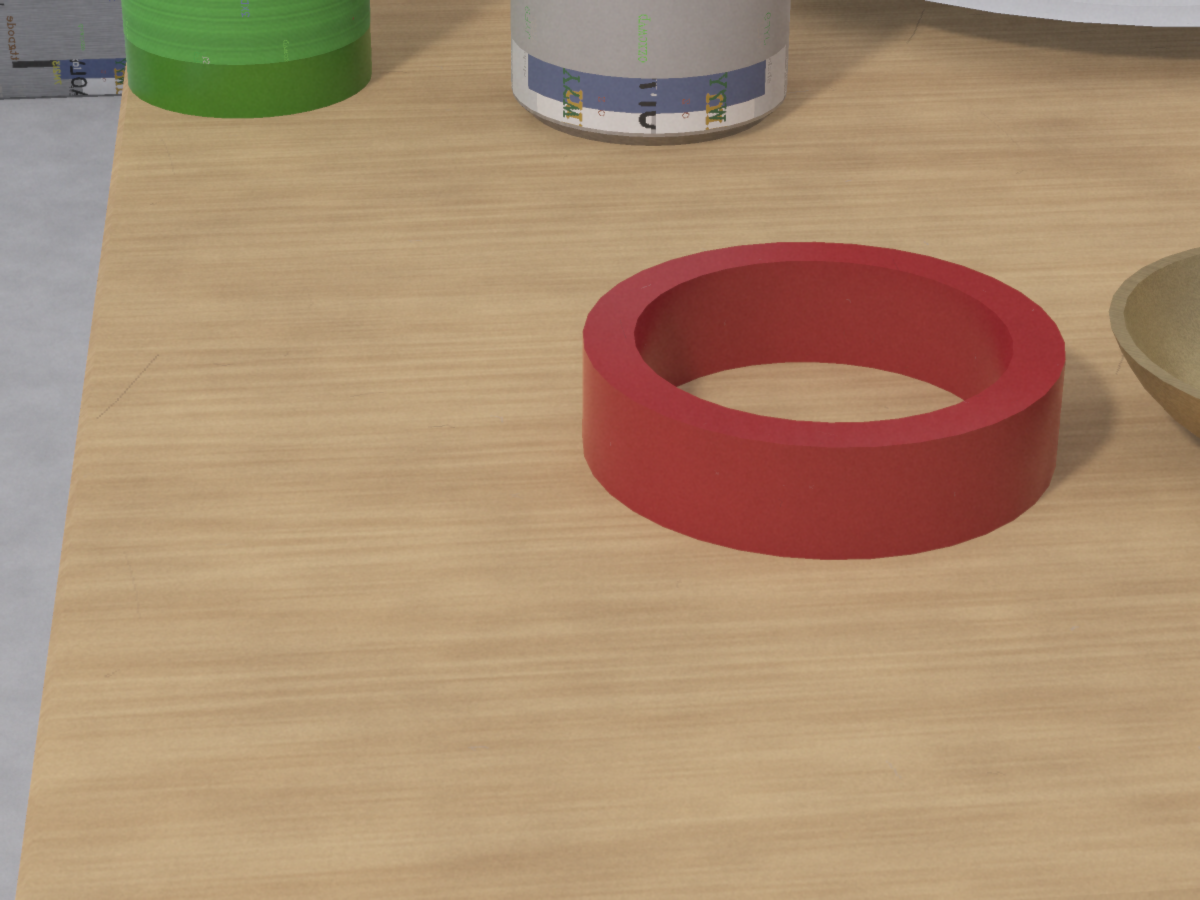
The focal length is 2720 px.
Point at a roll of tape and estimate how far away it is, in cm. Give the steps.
Pixel: (813, 464)
Endpoints: (582, 401), (1061, 401)
Apparent span = 1061 − 582 = 479 px
True span ≈ 9.4 cm
Depth = focal length × true span ÷ apparent span = 2720 × 9.4 ÷ 479 = 53.4 cm
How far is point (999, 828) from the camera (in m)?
0.438
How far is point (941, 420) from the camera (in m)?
0.514
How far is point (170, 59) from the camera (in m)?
0.719
